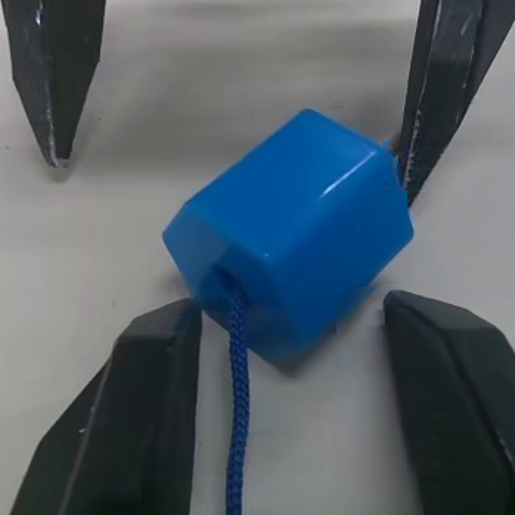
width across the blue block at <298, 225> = 1.5 inches
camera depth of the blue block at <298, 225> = 3.2 inches
